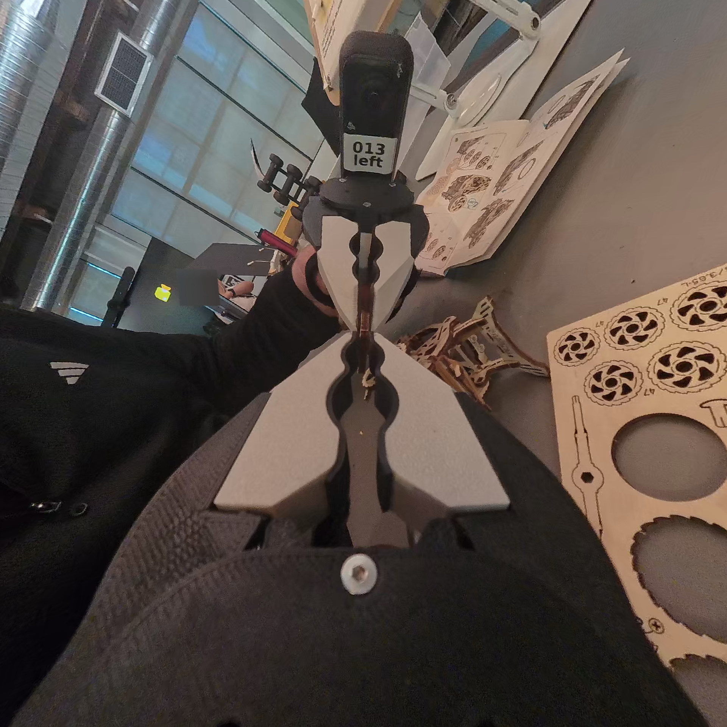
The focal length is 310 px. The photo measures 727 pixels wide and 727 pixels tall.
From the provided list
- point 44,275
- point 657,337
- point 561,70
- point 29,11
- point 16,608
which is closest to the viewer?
point 657,337

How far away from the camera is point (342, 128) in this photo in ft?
0.709

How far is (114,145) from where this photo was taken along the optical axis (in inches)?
141.04

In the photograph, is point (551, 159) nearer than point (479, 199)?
Yes

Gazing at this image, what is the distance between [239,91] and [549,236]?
578.8 centimetres

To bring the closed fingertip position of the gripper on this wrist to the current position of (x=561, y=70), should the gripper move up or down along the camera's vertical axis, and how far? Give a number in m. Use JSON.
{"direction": "up", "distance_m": 0.257}

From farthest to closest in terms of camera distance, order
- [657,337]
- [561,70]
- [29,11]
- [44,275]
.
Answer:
[44,275]
[29,11]
[561,70]
[657,337]

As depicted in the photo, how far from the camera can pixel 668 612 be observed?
0.324 ft

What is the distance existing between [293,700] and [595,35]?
0.448 meters

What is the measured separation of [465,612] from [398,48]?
0.842ft

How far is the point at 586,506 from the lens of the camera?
126mm

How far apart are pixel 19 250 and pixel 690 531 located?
540.7cm

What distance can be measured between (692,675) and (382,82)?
0.966ft

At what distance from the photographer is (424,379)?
10.0 centimetres

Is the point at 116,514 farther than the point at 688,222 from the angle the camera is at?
Yes

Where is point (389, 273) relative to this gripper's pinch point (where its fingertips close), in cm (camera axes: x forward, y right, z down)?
(2.9, 1.5, -3.9)

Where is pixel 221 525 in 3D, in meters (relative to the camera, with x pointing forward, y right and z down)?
(0.060, -0.028, 0.032)

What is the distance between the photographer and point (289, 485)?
0.067 metres

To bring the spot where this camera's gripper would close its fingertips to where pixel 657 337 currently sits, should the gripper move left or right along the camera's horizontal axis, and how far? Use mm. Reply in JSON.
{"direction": "right", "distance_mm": 125}

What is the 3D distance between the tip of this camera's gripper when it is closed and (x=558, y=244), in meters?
0.150

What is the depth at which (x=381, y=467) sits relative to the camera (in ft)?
0.241

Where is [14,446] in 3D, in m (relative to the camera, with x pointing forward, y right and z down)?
(0.210, -0.241, 0.057)

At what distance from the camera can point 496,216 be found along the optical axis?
0.771 ft

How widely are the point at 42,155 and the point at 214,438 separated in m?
4.811

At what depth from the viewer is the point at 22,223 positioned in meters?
3.392

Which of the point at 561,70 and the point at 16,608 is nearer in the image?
the point at 16,608

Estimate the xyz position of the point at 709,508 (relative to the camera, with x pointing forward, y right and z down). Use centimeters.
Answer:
(9.8, 11.1, 4.7)
